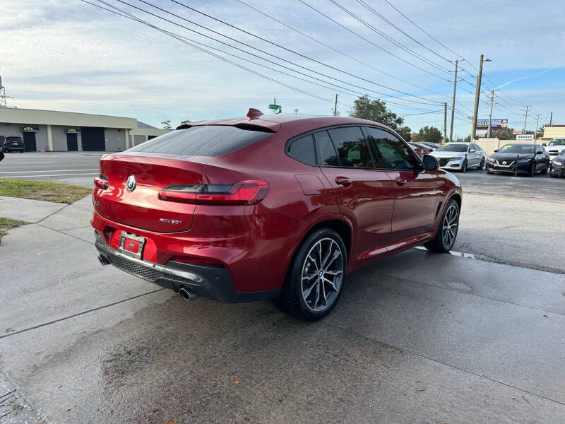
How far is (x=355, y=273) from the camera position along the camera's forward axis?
15.6ft

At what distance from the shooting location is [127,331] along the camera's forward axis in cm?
321

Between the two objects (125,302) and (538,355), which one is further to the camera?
(125,302)

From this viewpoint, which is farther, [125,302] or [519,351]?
[125,302]

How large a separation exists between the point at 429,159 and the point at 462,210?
16.3ft

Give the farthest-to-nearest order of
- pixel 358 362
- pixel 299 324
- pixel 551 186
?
pixel 551 186, pixel 299 324, pixel 358 362

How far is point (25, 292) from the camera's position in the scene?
12.8 ft

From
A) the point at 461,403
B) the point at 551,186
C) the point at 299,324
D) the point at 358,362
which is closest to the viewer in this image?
the point at 461,403

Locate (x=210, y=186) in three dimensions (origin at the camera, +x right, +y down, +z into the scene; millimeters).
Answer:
(-471, -165, 2678)

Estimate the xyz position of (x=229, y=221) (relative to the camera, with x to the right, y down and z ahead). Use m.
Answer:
(-0.34, 0.06, 2.66)

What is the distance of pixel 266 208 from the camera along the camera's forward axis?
2.80m

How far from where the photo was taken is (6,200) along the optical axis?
8.55 metres

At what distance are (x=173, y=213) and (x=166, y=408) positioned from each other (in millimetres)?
1195

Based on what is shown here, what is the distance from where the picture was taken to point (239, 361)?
9.27 ft

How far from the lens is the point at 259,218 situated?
2.77 meters

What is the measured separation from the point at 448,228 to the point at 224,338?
3.80m

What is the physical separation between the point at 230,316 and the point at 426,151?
2806 centimetres

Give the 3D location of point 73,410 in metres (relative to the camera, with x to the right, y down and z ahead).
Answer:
(-1.18, 1.11, 2.29)

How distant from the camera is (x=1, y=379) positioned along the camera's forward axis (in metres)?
2.56

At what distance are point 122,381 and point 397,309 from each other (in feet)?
7.76

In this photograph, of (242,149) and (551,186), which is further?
(551,186)

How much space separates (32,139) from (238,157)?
59705 mm

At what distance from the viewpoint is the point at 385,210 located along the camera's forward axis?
13.4 ft
